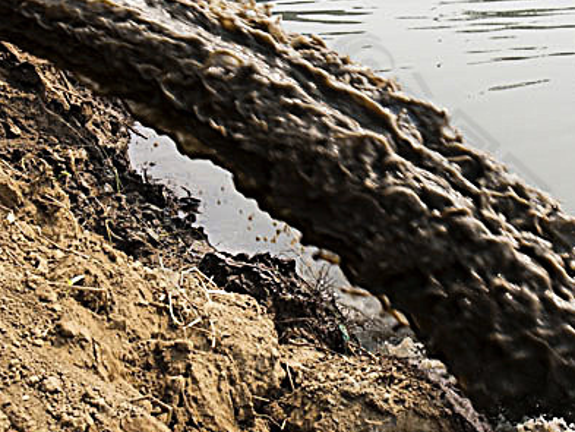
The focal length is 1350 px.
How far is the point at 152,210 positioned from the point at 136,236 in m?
1.19

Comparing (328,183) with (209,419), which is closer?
(209,419)

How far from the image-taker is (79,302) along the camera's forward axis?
4250mm

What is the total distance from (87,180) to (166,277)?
1624 millimetres

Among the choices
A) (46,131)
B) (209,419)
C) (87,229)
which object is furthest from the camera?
(46,131)

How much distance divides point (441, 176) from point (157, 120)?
1.17 meters

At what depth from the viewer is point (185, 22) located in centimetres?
554

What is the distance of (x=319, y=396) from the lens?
425 centimetres

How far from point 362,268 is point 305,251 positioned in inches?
71.0

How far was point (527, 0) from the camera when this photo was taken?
468 inches

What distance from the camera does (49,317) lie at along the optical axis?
413 cm

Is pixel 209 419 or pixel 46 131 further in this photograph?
pixel 46 131

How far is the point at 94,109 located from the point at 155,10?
235 cm

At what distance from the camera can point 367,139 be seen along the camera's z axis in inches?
212

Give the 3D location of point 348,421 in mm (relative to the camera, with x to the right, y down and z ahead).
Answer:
(191, 633, 4188)

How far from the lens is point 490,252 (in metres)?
5.33

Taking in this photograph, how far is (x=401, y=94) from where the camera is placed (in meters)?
5.77

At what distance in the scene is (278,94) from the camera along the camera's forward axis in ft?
17.6

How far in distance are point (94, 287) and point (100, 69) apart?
1.38 metres

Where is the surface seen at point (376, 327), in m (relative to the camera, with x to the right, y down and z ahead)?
(0.41, 0.51, 6.23)

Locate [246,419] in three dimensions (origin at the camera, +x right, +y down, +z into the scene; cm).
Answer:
(-13, 63, 419)

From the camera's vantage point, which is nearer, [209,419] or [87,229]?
[209,419]

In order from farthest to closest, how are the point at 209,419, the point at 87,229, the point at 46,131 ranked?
the point at 46,131 > the point at 87,229 > the point at 209,419
